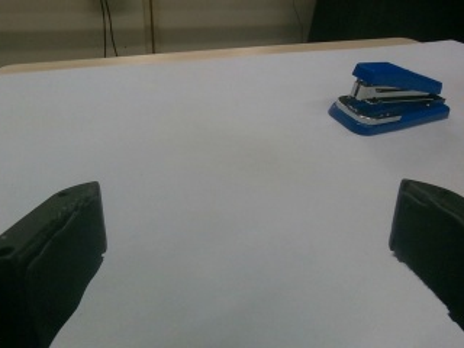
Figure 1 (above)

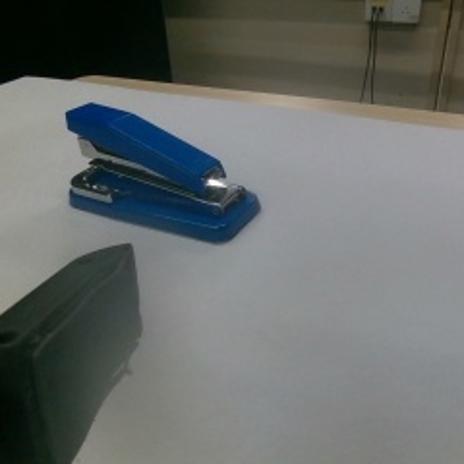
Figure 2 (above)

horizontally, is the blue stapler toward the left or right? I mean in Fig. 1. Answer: right
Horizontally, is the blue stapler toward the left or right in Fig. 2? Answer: left
